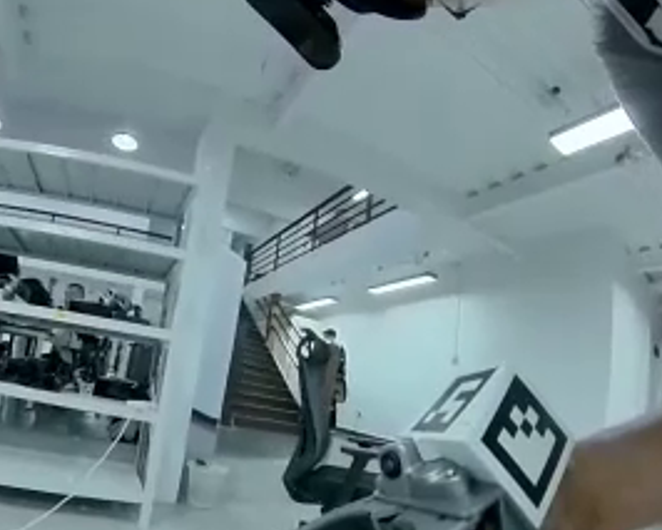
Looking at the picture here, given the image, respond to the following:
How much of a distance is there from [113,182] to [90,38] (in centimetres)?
124.0

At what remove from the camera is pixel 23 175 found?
1.98 metres

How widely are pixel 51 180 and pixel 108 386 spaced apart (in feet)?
4.83

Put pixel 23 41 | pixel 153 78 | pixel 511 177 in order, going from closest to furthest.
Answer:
pixel 23 41, pixel 153 78, pixel 511 177

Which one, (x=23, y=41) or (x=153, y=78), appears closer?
(x=23, y=41)

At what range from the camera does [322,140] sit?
3.73 meters

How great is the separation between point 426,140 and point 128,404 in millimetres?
3340

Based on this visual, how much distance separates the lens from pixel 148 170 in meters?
2.11

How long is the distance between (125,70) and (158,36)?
0.49 m

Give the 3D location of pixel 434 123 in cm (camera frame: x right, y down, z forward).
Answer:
(90.1, -120.4, 342.4)

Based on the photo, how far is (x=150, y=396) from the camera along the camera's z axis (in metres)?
2.10

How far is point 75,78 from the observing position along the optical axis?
8.865 ft

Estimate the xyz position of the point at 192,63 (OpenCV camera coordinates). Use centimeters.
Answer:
(-94.3, -162.3, 278.8)

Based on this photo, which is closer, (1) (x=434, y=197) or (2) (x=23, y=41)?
(2) (x=23, y=41)

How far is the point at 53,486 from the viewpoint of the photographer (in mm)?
1346

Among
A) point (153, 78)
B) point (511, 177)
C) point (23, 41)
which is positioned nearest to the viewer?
point (23, 41)

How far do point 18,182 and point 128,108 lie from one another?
1437 millimetres

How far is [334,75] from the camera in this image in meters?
2.97

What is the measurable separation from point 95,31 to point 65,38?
0.26 m

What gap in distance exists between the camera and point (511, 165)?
3.86 meters

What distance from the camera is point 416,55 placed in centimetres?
274.7

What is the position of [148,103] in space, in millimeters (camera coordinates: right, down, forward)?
(-1513, -1553, 3154)

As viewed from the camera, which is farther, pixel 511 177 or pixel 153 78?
pixel 511 177
